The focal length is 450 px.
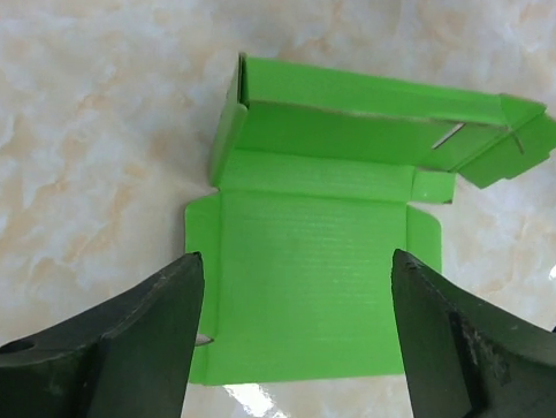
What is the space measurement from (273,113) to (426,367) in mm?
120

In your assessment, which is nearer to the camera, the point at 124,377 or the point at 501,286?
the point at 124,377

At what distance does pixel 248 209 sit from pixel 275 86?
90 mm

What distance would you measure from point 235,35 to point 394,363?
0.214 metres

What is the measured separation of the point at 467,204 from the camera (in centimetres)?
29.4

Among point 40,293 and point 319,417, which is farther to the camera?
point 319,417

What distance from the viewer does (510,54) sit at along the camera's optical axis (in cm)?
31.6

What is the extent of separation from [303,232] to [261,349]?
2.71 inches

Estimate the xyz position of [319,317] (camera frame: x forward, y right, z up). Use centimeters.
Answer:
(25.7, 2.4, -6.2)

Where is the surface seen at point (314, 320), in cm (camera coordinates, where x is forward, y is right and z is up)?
(25.6, 2.1, -6.4)

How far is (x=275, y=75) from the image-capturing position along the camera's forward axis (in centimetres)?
17.8

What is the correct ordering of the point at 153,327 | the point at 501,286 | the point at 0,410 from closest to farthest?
the point at 0,410
the point at 153,327
the point at 501,286

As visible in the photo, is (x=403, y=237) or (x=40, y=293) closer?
(x=40, y=293)

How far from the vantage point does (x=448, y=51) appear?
300 millimetres

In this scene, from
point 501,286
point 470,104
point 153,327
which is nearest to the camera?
point 153,327

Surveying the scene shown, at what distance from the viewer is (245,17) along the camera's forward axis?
260 millimetres

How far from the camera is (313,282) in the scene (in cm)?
25.8

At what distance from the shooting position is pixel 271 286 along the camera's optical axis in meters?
0.251

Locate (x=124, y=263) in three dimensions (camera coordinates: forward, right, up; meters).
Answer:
(0.230, -0.077, -0.027)

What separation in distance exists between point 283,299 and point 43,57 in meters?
0.178

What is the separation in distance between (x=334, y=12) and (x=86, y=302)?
8.63 inches

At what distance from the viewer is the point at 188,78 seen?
24.8 cm

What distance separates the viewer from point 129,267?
9.09 inches
